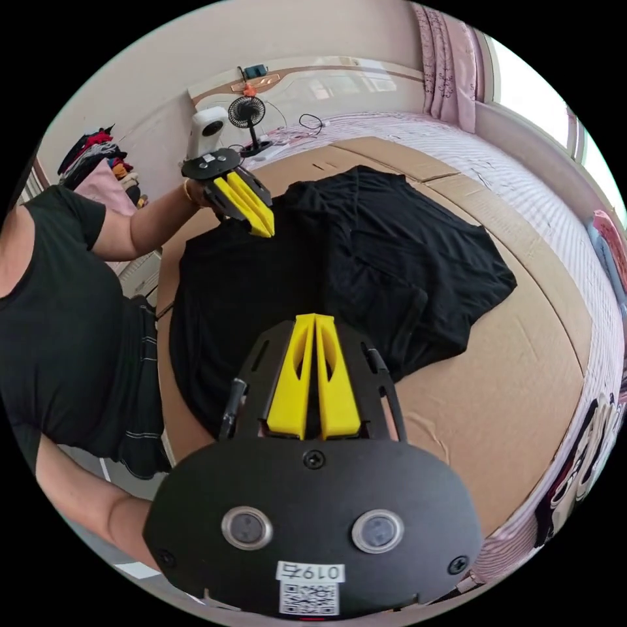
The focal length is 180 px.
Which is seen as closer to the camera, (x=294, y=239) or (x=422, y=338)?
(x=422, y=338)

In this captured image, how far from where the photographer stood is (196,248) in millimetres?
406

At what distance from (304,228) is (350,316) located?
0.214 meters

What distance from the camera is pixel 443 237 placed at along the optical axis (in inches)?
12.07

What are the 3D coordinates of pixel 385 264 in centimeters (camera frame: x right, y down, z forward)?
(11.8, -8.9, 29.2)

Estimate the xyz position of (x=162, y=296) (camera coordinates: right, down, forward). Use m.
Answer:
(-0.413, -0.058, 0.392)

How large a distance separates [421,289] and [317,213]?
0.246 meters

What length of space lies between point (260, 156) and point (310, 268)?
2.920ft

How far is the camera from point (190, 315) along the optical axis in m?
0.326

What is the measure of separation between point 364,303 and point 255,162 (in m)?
0.938

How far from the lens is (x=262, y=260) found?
0.338 metres

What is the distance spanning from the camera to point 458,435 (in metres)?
0.174

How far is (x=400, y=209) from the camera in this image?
356 millimetres

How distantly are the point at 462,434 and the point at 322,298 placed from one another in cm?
28.9

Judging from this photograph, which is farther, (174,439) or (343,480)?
(174,439)

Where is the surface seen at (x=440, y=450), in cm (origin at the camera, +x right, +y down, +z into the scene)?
(16.5, 17.6, 17.1)

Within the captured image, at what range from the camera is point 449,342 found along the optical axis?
20.7 centimetres

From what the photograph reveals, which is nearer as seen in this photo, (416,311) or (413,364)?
(413,364)

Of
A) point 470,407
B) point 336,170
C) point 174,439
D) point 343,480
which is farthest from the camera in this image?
point 336,170

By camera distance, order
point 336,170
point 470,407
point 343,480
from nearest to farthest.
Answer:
1. point 343,480
2. point 470,407
3. point 336,170

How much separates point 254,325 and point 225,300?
95 millimetres

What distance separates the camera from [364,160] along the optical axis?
0.519 metres

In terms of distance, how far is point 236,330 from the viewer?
28.9 cm
